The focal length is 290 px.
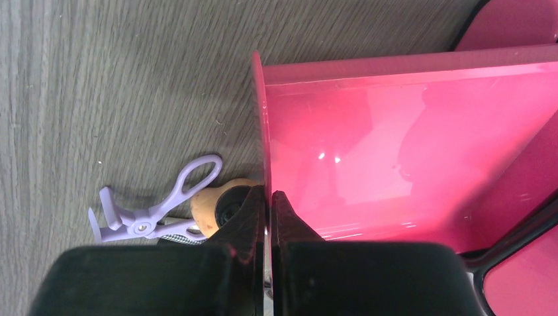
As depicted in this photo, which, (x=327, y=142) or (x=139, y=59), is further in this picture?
(x=327, y=142)

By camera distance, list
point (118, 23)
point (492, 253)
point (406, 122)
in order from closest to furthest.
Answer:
point (118, 23)
point (406, 122)
point (492, 253)

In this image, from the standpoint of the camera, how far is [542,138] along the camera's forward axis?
193 mm

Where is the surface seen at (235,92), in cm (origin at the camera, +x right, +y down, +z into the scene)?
(-2.6, -3.9, 17.0)

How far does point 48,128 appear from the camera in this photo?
0.463 feet

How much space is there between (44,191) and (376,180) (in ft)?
0.694

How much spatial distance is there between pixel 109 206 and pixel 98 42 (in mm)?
96

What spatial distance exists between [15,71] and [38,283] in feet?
0.598

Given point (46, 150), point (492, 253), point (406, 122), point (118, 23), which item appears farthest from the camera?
point (492, 253)

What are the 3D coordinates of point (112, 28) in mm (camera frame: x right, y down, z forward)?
(-72, -57, 123)

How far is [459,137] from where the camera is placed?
0.190 m

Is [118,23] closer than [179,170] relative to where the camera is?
Yes

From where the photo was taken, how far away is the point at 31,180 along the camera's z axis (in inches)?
6.17

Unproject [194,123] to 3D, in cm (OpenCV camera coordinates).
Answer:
(-5.1, -2.1, 17.4)

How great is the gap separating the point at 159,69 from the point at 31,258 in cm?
17.0

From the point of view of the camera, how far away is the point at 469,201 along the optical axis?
0.770 feet

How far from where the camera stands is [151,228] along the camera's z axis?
19.4cm

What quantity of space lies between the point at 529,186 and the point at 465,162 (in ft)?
0.155

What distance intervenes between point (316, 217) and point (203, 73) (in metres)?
0.132

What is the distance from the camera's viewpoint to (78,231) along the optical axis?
196 millimetres

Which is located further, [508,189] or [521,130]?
[508,189]

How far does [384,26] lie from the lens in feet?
0.591

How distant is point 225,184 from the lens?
0.216 m
